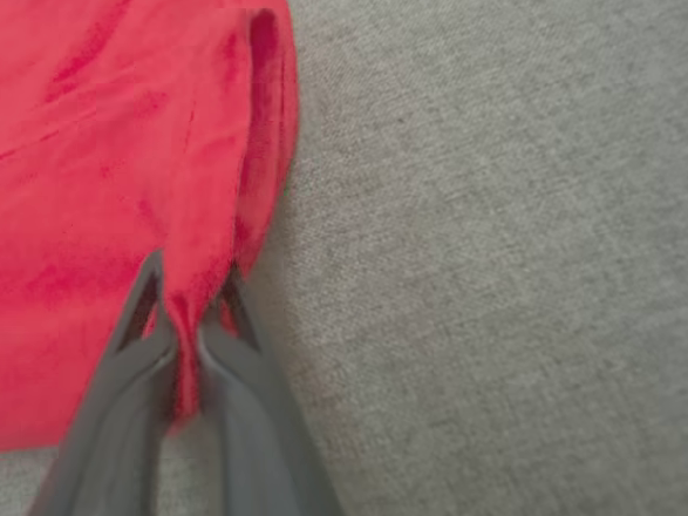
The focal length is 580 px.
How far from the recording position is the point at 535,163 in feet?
0.389

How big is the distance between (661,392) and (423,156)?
57 mm

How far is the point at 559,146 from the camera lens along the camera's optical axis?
11.9 cm

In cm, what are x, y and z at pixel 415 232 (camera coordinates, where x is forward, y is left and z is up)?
(11.6, -1.3, 0.5)

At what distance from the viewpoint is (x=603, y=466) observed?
0.097 metres

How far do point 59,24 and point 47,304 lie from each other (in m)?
0.103

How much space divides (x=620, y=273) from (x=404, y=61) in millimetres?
63

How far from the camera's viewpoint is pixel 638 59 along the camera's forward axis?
0.125 metres

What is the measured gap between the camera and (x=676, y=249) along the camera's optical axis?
0.108 meters

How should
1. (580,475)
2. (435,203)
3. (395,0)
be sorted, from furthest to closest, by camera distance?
(395,0) > (435,203) > (580,475)

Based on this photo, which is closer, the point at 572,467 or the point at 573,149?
the point at 572,467

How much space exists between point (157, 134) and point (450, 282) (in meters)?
0.076

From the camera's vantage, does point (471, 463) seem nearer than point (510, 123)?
Yes

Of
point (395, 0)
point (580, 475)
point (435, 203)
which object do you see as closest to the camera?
point (580, 475)

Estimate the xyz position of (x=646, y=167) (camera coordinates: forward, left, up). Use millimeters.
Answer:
(115, -52, 16)

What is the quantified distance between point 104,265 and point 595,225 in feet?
0.321

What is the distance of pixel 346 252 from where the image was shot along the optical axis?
0.382 ft

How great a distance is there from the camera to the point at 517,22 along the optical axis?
13.5cm

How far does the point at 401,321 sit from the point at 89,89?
0.104 m

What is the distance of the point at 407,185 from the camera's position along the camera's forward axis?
121mm

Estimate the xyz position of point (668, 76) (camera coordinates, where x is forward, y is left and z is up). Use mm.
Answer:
(122, -60, 34)

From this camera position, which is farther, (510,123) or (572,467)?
(510,123)

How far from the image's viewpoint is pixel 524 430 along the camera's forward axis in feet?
0.329
